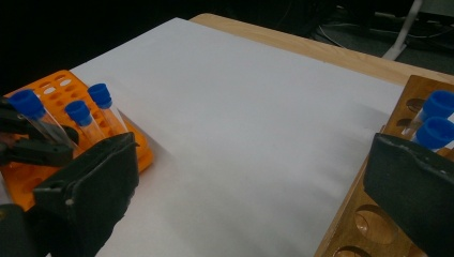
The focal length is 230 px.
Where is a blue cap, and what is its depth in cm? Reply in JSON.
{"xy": [99, 91], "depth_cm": 20.2}
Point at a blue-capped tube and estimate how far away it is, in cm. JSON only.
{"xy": [76, 109], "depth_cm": 19.2}
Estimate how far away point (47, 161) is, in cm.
19.4
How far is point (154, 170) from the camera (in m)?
0.279
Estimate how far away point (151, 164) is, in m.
0.287
